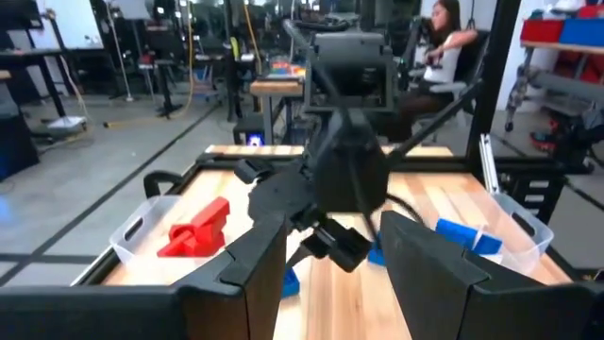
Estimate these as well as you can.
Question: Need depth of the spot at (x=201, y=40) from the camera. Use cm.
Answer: 409.5 cm

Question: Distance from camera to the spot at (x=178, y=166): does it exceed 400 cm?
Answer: nope

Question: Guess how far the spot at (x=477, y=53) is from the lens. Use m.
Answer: 2.502 m

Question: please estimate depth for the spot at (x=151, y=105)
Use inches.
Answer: 202.0 in

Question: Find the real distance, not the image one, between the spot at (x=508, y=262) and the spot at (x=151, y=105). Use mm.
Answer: 5649 mm

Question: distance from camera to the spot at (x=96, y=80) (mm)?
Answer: 4880 mm

